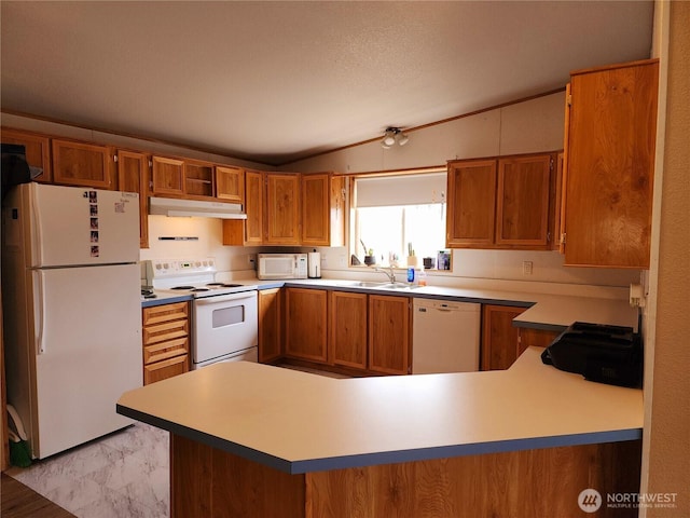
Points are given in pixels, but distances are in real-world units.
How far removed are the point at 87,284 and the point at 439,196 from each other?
308cm

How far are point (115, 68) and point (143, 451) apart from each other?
238 centimetres

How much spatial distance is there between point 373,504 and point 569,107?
1590 mm

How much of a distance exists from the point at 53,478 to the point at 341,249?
317 centimetres

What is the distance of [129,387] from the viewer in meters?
2.87

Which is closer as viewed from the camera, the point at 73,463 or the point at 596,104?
the point at 596,104

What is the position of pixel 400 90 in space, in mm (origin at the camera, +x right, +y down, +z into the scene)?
(419, -1272, 3035)

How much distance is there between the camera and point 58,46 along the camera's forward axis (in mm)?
2117

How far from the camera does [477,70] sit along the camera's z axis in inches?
110

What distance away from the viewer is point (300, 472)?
0.91m

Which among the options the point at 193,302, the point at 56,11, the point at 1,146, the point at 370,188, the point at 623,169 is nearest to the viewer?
the point at 623,169

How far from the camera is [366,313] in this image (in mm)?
3801

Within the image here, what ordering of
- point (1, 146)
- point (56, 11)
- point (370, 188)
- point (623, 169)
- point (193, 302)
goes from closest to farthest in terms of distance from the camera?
point (623, 169) < point (56, 11) < point (1, 146) < point (193, 302) < point (370, 188)

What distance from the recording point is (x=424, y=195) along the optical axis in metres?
4.12

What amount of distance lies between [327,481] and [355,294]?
9.19ft

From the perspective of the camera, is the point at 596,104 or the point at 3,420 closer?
the point at 596,104

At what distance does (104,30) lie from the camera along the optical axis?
2012 millimetres

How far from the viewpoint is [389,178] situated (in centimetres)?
433

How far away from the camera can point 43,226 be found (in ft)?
7.76

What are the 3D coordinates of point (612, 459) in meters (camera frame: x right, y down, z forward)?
(0.82, 0.61, 1.24)

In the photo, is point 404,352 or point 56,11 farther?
point 404,352

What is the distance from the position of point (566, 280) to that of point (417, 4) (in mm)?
2474

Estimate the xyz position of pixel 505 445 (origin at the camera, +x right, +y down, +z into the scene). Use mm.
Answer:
(405, 471, 1019)
